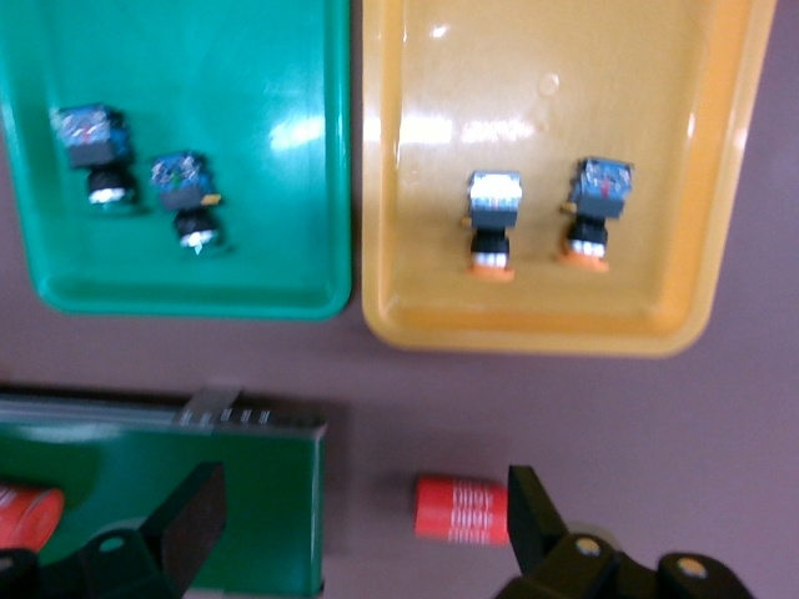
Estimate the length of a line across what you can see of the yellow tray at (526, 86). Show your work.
True size ≈ 26.8 cm
Edges: (363, 177), (737, 177)
Apparent size = 737 − 363 = 374 px
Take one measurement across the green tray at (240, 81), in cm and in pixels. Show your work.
True size ≈ 25.2 cm
Edges: (10, 159), (348, 159)
Apparent size = 348 − 10 = 338 px
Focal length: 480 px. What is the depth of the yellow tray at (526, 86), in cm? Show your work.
Depth = focal length × true size / apparent size = 480 × 26.8 / 374 = 34.4 cm
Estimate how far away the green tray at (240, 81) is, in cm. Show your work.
Depth = focal length × true size / apparent size = 480 × 25.2 / 338 = 35.8 cm
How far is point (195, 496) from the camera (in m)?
0.13
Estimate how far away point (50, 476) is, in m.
0.37
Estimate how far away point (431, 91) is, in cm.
35.4
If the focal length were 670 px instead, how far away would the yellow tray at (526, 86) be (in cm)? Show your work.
Depth = focal length × true size / apparent size = 670 × 26.8 / 374 = 48.0 cm
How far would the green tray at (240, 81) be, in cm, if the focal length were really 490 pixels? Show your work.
Depth = focal length × true size / apparent size = 490 × 25.2 / 338 = 36.5 cm
